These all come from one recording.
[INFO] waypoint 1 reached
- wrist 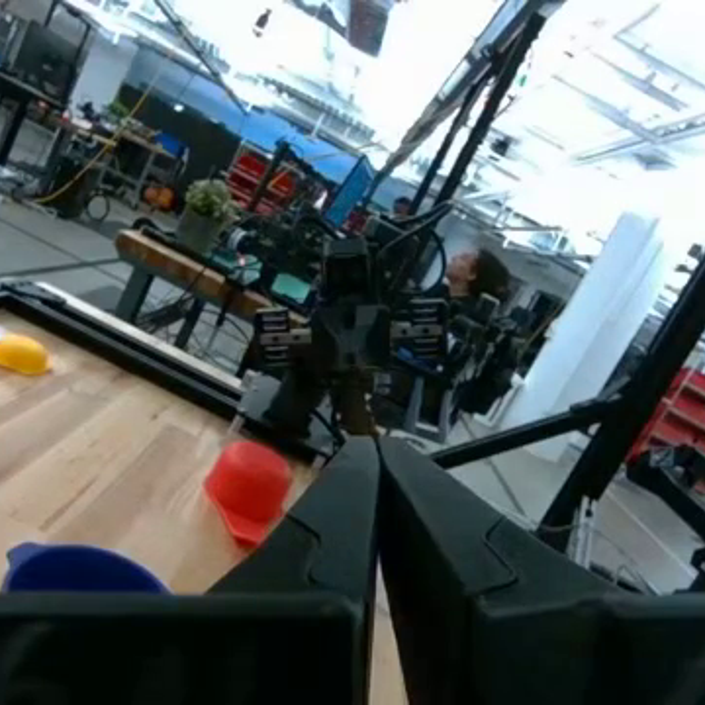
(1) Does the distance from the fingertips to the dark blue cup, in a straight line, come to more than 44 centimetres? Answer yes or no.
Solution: no
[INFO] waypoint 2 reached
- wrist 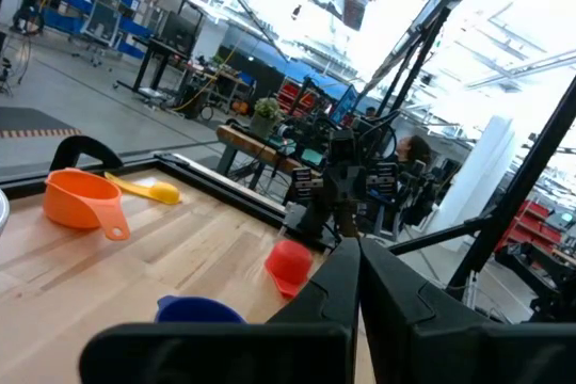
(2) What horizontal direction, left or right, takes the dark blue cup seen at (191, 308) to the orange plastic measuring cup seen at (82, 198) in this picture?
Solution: left
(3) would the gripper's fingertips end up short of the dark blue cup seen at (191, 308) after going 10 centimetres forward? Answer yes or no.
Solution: yes
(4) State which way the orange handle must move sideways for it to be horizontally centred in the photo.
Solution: right
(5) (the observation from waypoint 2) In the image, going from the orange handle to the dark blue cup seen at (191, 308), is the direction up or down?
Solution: down
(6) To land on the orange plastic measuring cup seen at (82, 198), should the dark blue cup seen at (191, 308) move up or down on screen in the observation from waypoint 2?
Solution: up
